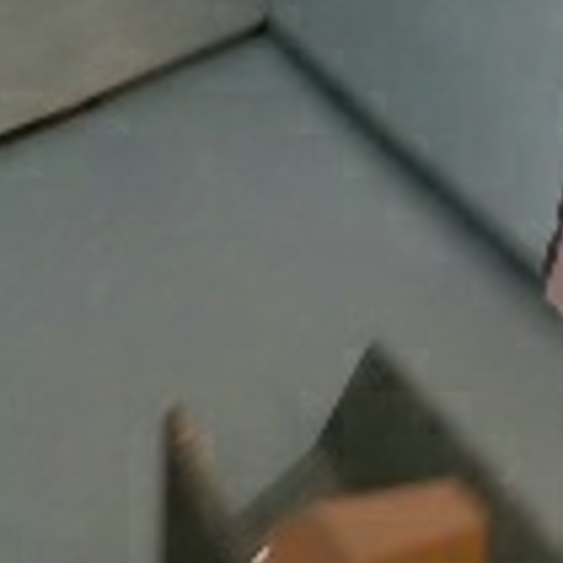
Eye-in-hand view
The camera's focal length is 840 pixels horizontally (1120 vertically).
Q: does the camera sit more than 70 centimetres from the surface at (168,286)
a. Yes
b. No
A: b
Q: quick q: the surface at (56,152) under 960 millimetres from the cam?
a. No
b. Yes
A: b
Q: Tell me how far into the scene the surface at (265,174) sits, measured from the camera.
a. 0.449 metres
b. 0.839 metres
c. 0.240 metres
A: a
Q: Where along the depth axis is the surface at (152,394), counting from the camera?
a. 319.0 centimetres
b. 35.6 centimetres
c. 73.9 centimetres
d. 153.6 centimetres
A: b
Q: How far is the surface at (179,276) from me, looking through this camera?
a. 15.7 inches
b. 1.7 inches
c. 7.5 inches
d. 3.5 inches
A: a
